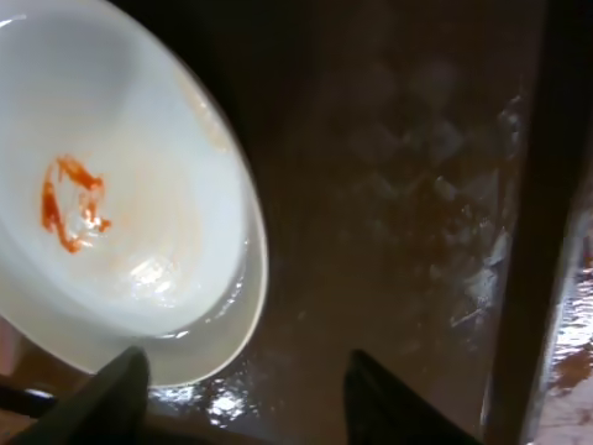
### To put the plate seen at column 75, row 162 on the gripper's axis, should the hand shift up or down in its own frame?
up

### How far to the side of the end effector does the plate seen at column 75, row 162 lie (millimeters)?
75 millimeters to the left

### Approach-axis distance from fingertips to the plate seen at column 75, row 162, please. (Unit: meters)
0.099 meters

